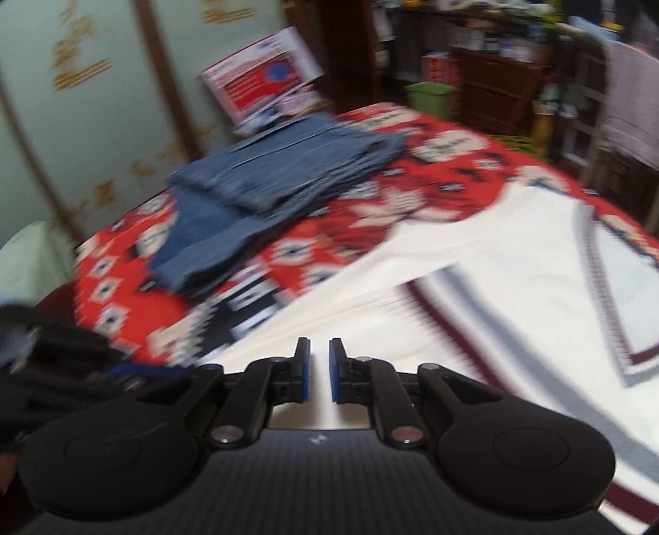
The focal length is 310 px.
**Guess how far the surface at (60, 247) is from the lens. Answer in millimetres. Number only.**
579

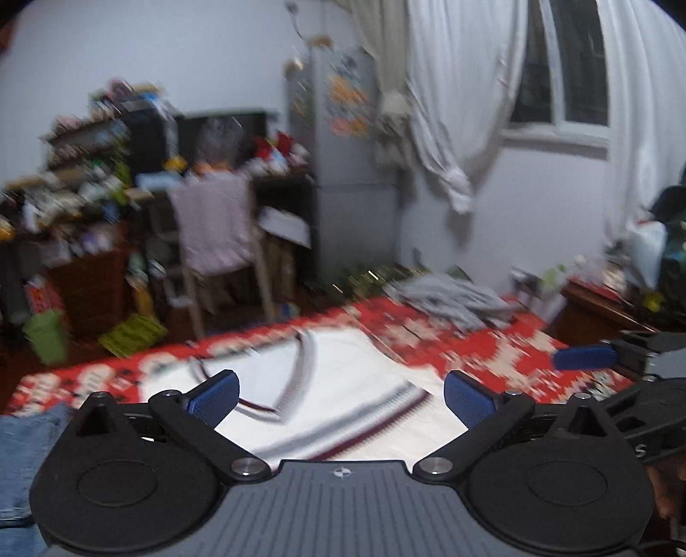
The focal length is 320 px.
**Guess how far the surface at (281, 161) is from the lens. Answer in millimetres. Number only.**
1595

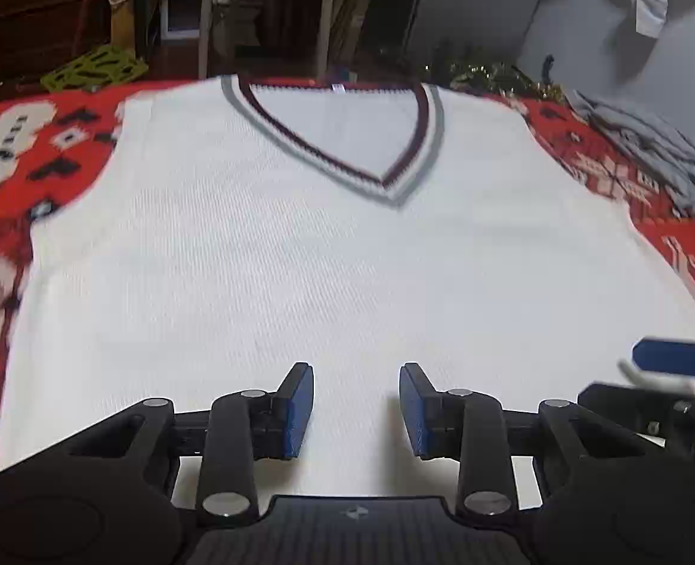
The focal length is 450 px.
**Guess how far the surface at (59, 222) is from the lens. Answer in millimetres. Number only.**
211

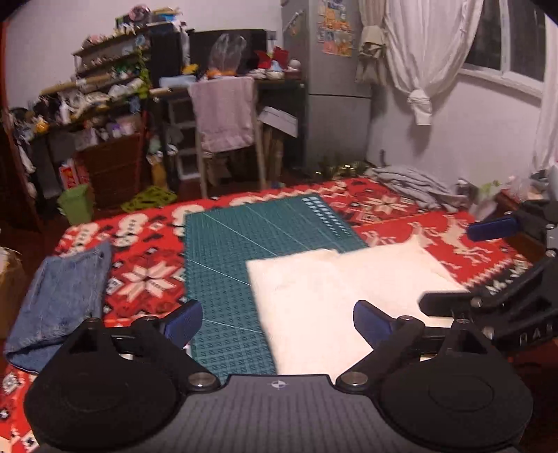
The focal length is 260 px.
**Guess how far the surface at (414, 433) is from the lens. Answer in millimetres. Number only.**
36

